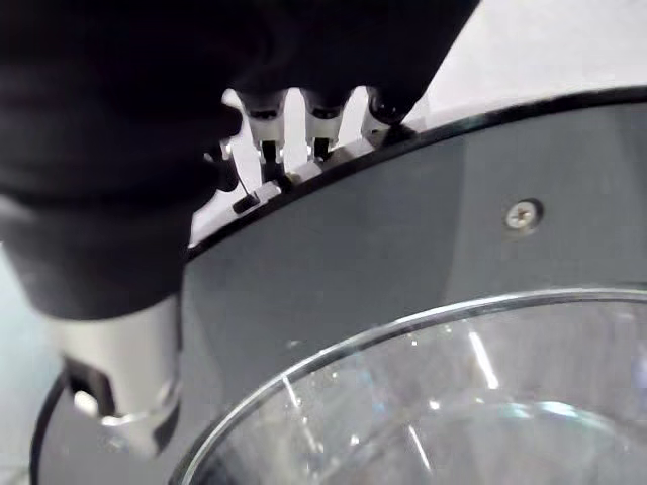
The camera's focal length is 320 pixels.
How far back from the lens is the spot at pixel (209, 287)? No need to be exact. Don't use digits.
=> fifteen centimetres
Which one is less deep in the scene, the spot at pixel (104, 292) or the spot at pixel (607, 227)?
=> the spot at pixel (104, 292)
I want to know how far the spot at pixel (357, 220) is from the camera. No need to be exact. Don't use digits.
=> fourteen centimetres
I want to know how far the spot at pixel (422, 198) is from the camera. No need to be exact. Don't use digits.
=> thirteen centimetres
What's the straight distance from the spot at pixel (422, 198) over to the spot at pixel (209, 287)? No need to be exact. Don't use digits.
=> ten centimetres
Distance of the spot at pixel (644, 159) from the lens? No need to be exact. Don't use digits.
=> eleven centimetres
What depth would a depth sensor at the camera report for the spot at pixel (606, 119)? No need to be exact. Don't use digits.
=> eleven centimetres
